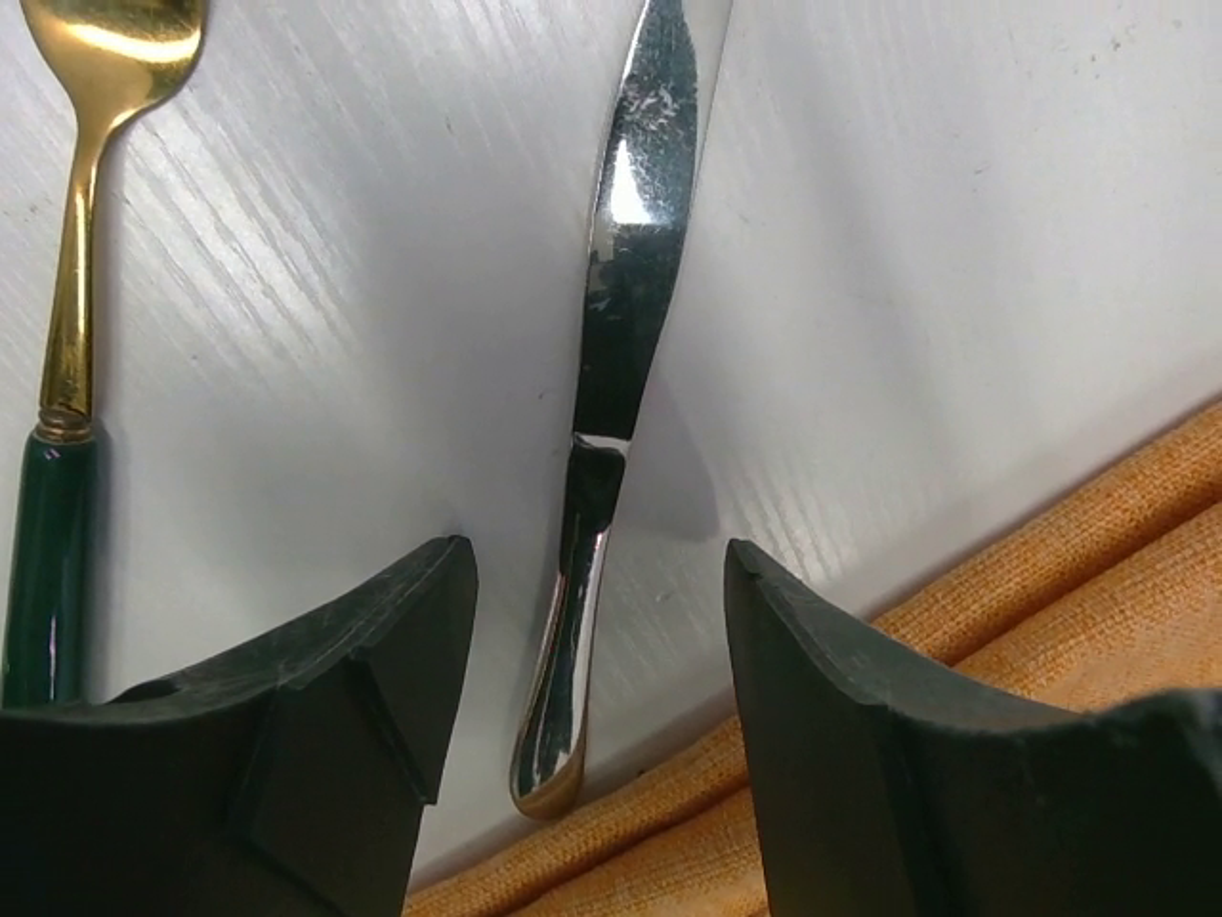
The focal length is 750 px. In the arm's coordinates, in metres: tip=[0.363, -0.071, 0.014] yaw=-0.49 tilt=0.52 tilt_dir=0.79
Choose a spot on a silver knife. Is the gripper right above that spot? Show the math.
Silver knife: at (623, 289)
Where the gripper would land: (595, 543)
Gap right in the picture ≈ 0.005 m
Gap up in the picture ≈ 0.050 m
Picture right, in the arm's axes = (cos(yaw), sin(yaw)) = (cos(-0.49), sin(-0.49)) = (0.882, -0.471)
Picture up, in the arm's axes = (-sin(yaw), cos(yaw)) = (0.471, 0.882)
Move = gap right · picture right + gap up · picture up = 0.005 · (0.882, -0.471) + 0.050 · (0.471, 0.882) = (0.028, 0.042) m
Goal = tip + move = (0.363, -0.071) + (0.028, 0.042) = (0.391, -0.029) m
Length of the move = √(0.028² + 0.042²) = 0.050 m
Lined up (within 0.02 m)? 0.050 ≥ 0.02, so no
